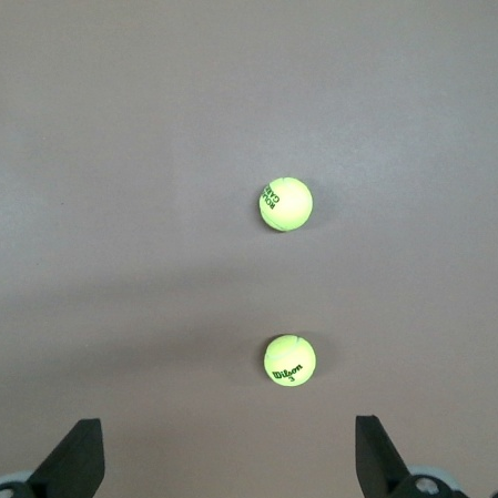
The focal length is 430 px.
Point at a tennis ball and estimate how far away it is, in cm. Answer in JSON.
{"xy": [285, 199], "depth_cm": 52.7}
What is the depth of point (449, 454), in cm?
63.0
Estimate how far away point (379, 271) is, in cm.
59.4
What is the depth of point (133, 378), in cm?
61.8
